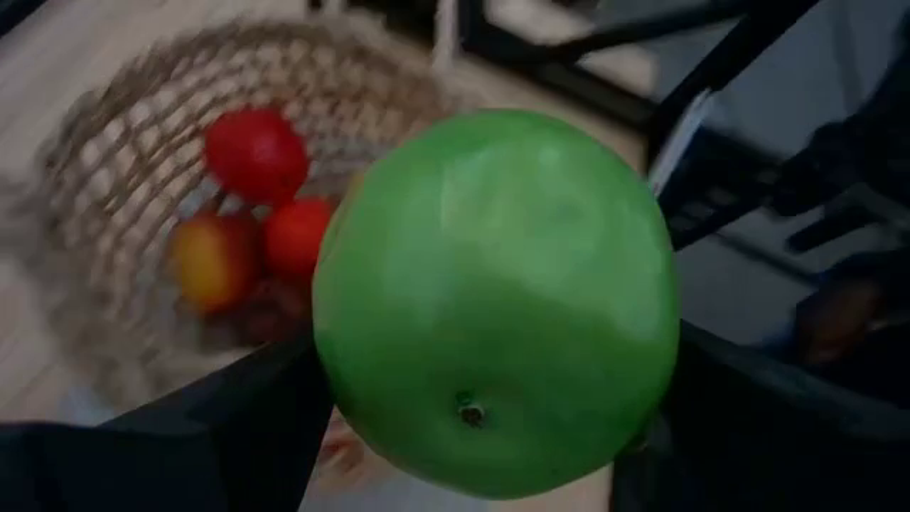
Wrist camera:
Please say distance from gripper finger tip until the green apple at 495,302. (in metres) about 0.040 m
